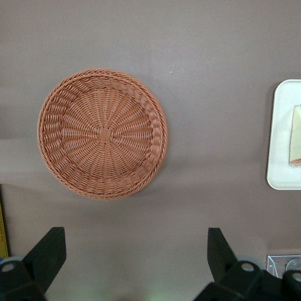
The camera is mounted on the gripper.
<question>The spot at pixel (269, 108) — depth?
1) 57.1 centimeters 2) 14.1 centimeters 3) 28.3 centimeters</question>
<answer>1</answer>
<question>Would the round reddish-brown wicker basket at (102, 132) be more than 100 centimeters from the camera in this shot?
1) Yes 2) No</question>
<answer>2</answer>
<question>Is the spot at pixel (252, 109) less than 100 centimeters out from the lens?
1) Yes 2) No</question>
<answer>1</answer>
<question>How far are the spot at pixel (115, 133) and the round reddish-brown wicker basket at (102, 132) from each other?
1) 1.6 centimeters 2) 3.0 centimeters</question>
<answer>2</answer>
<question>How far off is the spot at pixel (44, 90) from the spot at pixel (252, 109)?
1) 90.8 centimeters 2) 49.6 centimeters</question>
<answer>2</answer>
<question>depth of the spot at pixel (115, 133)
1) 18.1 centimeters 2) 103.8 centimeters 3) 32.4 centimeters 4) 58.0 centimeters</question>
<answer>4</answer>
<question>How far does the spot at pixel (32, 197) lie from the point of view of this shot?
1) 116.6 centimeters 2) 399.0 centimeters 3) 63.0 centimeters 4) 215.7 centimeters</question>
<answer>3</answer>
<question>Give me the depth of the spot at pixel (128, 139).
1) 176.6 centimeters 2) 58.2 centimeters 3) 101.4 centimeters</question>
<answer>2</answer>
